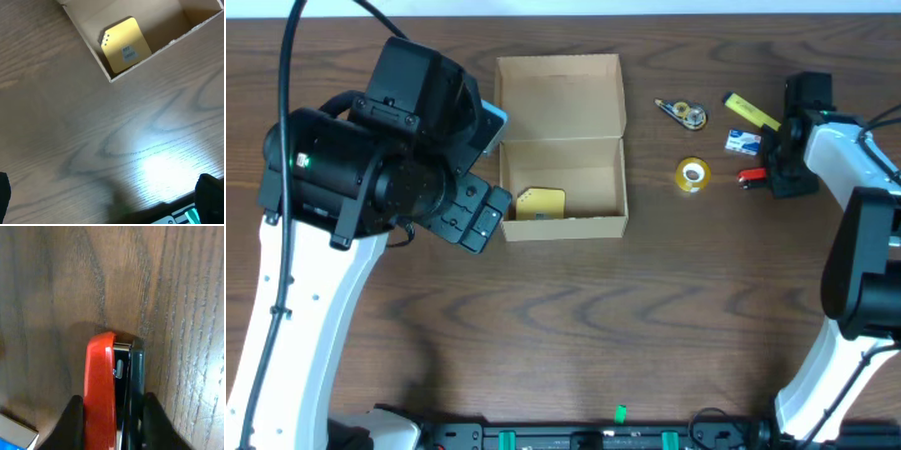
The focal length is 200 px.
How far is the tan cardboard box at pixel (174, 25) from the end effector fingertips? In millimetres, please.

375

